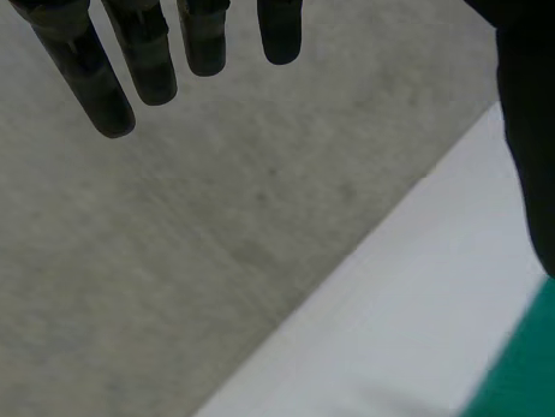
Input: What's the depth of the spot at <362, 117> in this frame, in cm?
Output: 74.5
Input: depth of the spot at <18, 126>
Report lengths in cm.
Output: 58.4
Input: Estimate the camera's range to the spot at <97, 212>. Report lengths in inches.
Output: 23.5
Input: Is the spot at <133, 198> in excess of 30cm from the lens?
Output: Yes.
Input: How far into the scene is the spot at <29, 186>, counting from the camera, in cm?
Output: 57.7
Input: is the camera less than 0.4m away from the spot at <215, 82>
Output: No.
